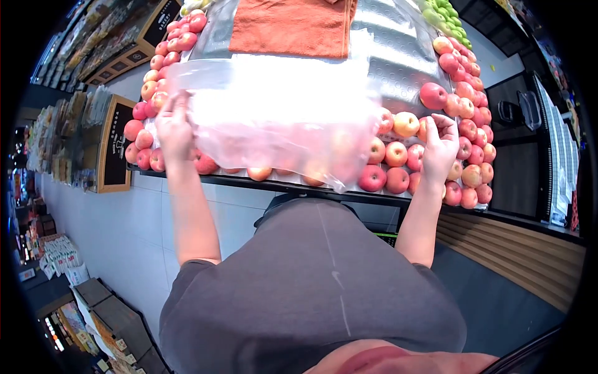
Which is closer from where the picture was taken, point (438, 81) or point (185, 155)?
point (185, 155)

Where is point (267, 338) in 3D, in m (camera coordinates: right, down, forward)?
(-0.032, 0.139, 0.142)

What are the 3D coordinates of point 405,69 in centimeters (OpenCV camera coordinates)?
(31.6, -37.7, 42.2)

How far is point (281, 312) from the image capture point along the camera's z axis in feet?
0.569

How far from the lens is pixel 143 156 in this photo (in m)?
0.511

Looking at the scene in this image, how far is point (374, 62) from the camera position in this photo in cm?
43.1

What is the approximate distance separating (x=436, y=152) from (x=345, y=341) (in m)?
0.323

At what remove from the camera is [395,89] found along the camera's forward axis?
46.4 cm

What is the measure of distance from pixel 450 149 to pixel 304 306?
1.136 ft

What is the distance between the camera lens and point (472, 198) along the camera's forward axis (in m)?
0.462

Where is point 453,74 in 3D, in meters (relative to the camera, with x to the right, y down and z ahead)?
(0.601, -0.468, 0.455)

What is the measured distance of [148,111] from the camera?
1.637 feet

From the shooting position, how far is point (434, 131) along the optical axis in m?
0.275

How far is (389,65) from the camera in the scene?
0.424 meters

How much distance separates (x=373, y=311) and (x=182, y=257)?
0.350 m

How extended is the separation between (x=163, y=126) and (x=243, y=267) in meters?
0.250

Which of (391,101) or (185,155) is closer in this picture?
(185,155)

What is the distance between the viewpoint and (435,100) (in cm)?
40.5

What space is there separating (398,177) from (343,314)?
439mm

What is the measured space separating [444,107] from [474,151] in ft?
0.706
